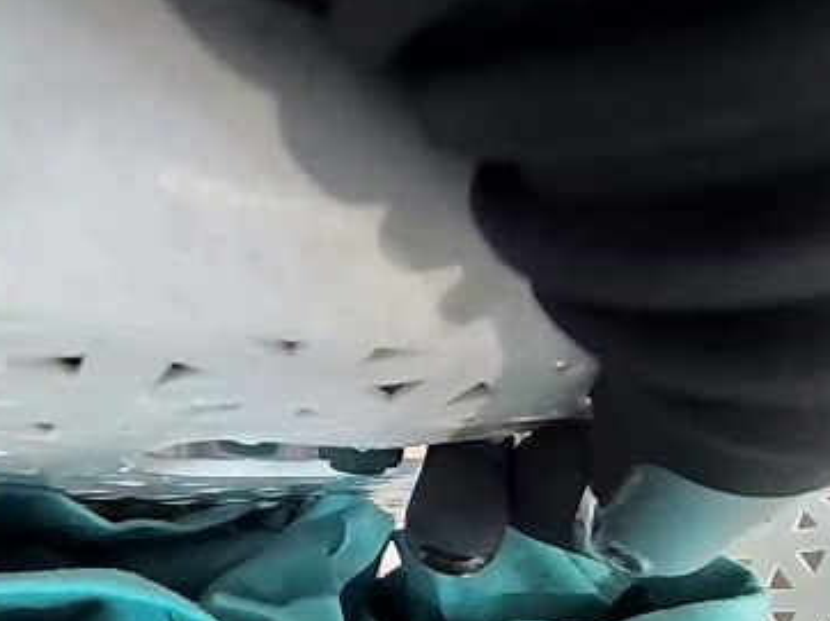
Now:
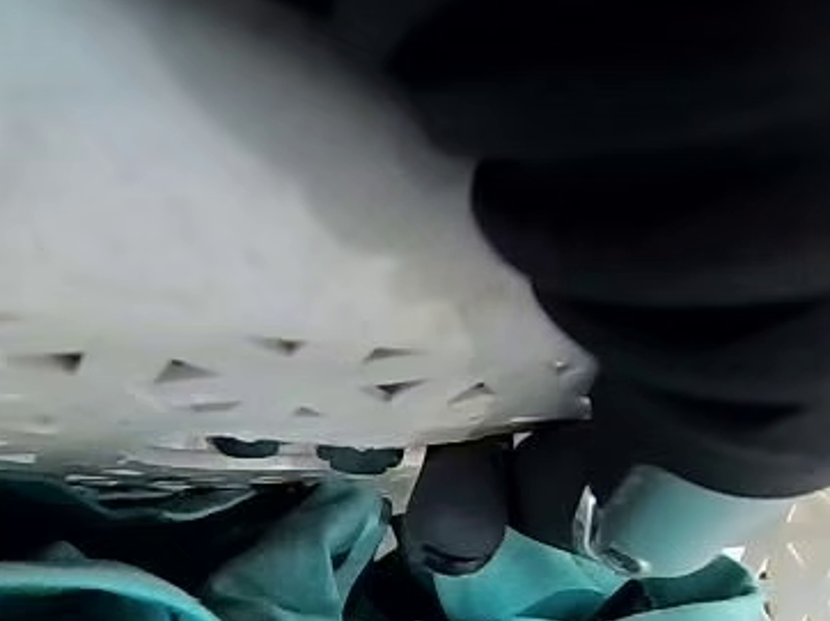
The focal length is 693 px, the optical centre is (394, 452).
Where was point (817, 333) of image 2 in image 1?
on the gripper
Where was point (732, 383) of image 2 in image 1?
on the gripper
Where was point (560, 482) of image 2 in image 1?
on the gripper
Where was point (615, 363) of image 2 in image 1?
on the gripper
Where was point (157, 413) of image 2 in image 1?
moved
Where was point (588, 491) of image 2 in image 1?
on the gripper
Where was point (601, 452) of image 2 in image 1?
on the gripper
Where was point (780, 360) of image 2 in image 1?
on the gripper
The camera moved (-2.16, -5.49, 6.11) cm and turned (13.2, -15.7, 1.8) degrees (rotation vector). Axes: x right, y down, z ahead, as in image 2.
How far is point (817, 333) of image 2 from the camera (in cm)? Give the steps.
Same point in image 1: it moves with the camera, so can't triangulate
Depth by eye ≈ 5.8 cm
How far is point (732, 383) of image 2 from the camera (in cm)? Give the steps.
Same point in image 1: it moves with the camera, so can't triangulate
Depth by eye ≈ 6.5 cm
